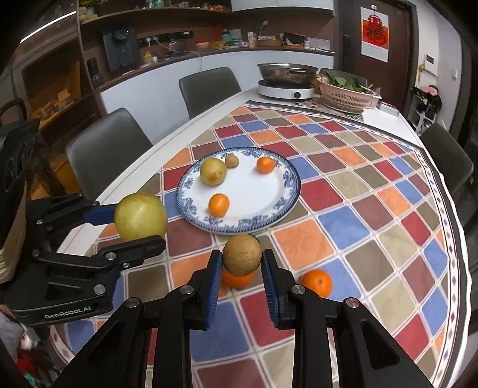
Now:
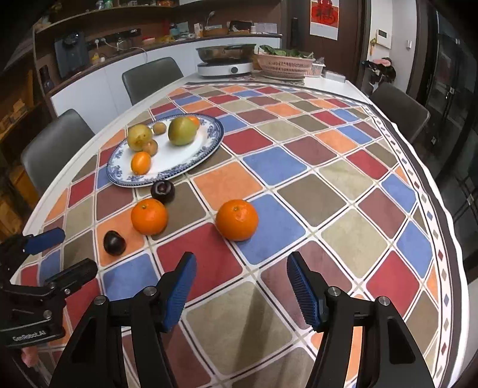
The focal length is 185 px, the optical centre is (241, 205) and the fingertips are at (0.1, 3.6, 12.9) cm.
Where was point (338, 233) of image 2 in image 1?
[383, 298]
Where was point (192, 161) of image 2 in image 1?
[273, 215]
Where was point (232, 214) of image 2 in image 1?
[316, 285]
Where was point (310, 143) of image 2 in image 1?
[373, 203]
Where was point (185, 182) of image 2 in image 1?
[266, 235]
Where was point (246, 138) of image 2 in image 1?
[319, 191]
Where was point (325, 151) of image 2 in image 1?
[384, 213]
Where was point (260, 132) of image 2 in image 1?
[331, 185]
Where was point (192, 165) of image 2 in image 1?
[274, 220]
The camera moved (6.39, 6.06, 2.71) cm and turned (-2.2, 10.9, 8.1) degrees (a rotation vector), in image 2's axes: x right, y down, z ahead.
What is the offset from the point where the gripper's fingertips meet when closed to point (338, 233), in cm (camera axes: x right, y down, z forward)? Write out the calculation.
Match in image 1: (383, 298)
Lens distortion: too large to triangulate
Estimated depth ≈ 17.8 cm
Right of the camera ≈ 10.4 cm
Down from the camera ≈ 3.0 cm
From the fingertips = (right, down, depth) − fingertips = (10.4, 3.0, 17.8) − (0.1, 3.6, 12.9) = (10.3, -0.6, 4.9) cm
Would closing now pinch that exact spot? no
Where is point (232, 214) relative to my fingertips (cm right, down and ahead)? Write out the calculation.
Match in image 1: (316, 285)
Lens distortion: too large to triangulate
Estimated depth ≈ 16.1 cm
Right of the camera = (x − centre x) × depth ÷ focal length = (232 − 241) × 16.1 ÷ 185 = -0.8 cm
Down from the camera = (y − centre y) × depth ÷ focal length = (214 − 205) × 16.1 ÷ 185 = 0.8 cm
From the fingertips = (right, down, depth) − fingertips = (-0.8, 0.8, 16.1) − (0.1, 3.6, 12.9) = (-0.9, -2.8, 3.2) cm
Would closing now pinch that exact spot? no
